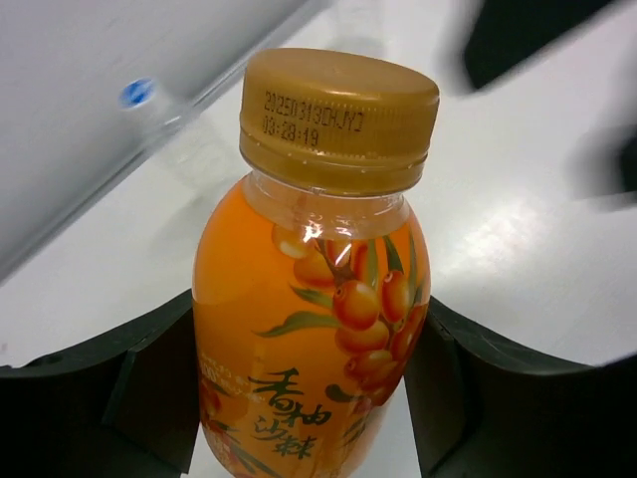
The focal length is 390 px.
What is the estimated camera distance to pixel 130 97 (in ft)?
1.03

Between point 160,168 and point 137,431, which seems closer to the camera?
point 137,431

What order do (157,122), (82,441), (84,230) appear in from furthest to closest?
(84,230), (157,122), (82,441)

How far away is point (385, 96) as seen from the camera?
72mm

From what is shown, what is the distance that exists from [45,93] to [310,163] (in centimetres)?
53.9

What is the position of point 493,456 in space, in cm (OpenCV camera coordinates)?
(3.0, 3.8, 6.8)

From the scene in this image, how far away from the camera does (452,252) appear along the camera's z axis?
1.419ft

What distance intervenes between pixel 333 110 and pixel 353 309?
0.133 ft

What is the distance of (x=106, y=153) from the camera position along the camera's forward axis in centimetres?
57.2

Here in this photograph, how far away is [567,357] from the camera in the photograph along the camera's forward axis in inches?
14.93

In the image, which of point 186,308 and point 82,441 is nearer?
point 82,441

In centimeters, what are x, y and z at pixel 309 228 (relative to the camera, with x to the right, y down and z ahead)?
(-0.3, -0.2, 8.3)

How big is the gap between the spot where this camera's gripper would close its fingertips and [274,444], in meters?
0.06

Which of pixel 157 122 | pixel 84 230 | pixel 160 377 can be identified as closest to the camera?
pixel 160 377

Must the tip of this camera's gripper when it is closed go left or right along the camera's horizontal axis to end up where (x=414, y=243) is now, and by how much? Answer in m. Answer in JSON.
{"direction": "right", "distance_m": 0.030}

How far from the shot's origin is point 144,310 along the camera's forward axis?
1.585ft

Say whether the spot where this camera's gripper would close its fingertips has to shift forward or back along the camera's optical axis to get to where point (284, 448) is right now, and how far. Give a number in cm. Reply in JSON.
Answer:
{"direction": "back", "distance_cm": 4.9}

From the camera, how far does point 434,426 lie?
0.314ft

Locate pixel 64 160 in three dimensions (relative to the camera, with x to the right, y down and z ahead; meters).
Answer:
(-0.359, -0.109, 0.538)

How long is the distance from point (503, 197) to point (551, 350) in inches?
6.65

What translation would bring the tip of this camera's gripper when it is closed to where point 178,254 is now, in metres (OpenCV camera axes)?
(-0.177, 0.001, 0.349)

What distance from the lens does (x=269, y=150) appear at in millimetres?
78

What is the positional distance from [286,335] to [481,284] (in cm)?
37.9

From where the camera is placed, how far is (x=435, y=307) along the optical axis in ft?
0.37

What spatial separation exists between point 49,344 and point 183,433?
0.50m

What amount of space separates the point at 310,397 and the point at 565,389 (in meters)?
0.06

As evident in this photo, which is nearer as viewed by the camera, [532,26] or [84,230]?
[532,26]
